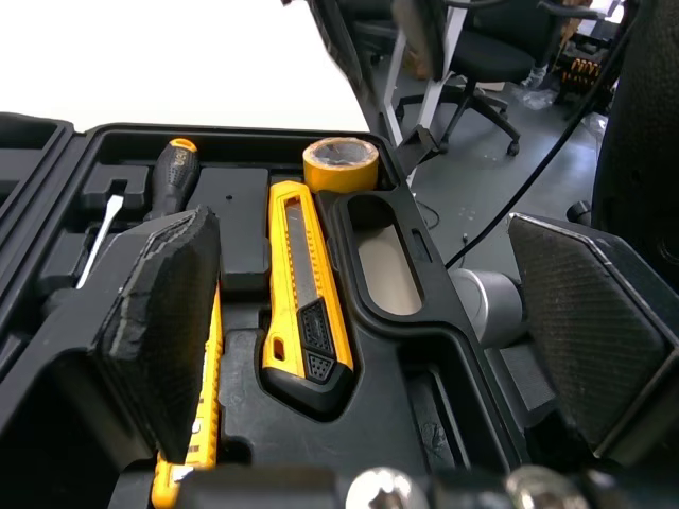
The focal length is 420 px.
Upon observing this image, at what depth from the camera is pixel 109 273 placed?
63 mm

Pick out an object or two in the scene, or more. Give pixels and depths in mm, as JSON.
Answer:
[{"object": "tape roll", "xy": [336, 165], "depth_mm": 248}, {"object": "utility knife", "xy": [301, 286], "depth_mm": 200}]

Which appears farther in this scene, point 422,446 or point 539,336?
point 422,446

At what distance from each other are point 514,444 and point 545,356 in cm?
7.9

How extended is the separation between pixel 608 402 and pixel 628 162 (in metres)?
0.212

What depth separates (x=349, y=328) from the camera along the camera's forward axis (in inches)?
7.47

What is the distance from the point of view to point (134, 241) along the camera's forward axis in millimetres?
70

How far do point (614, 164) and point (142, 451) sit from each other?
271mm

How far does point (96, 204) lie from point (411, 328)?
176 mm

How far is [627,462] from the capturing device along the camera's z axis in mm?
65

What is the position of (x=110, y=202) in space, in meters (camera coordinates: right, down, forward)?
(-0.123, -0.028, 0.222)

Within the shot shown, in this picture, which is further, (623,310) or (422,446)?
(422,446)

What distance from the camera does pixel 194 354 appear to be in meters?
0.077

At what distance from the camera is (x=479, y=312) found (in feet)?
1.215

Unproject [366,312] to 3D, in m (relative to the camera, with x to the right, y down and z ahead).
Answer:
(0.012, 0.027, 0.190)

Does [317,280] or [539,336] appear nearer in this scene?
[539,336]

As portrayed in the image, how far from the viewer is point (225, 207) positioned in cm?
23.2

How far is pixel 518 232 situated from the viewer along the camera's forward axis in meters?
0.096
